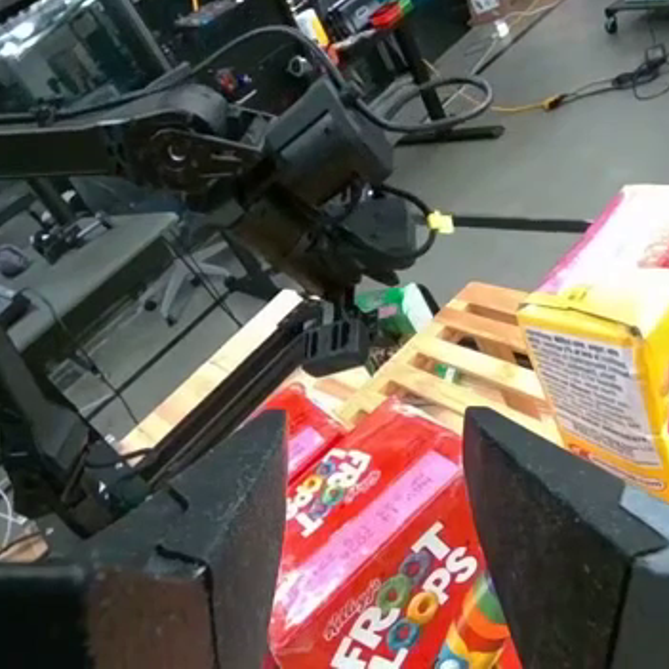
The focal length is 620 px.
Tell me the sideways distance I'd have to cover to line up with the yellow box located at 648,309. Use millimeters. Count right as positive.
77
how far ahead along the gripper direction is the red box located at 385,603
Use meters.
0.027
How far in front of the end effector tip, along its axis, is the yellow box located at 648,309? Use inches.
2.4
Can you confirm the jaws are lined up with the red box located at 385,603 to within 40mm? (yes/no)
no
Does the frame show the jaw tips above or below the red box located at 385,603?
above
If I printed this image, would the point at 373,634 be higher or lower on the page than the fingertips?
lower
